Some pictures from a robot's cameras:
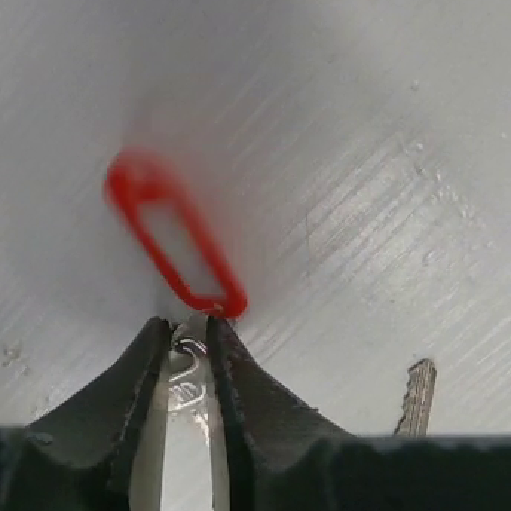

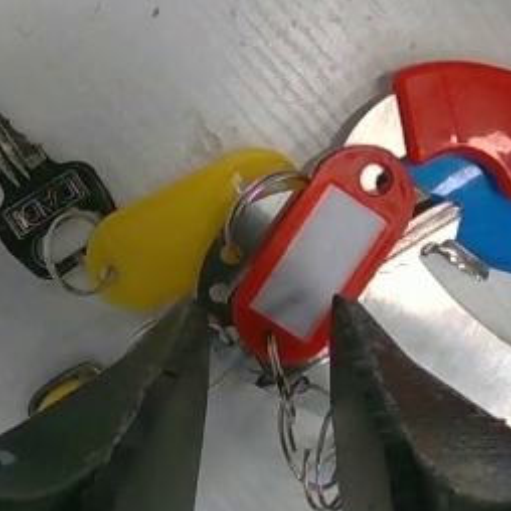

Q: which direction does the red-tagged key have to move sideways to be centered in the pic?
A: left
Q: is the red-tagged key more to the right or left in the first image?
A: left
